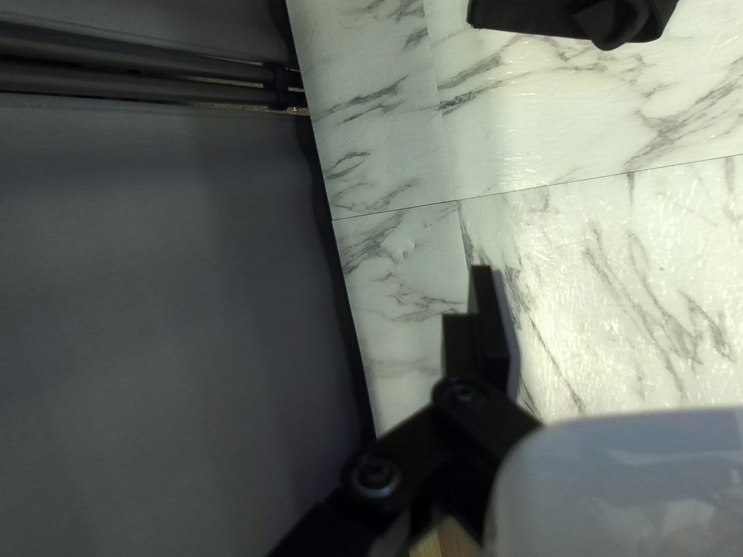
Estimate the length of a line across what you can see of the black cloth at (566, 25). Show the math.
Physical span ≈ 17.8 cm
Opposite edges: (471, 25), (665, 25)
Span in the image = 665 - 471 = 194 px
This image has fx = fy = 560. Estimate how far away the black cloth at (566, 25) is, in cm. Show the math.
Depth = focal length × physical span / span in the image = 560 × 17.8 / 194 = 51.4 cm
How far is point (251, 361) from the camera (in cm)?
55.1
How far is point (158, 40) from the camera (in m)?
0.475
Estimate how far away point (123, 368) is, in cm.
42.6
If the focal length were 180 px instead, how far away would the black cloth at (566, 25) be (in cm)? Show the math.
Depth = focal length × physical span / span in the image = 180 × 17.8 / 194 = 16.5 cm
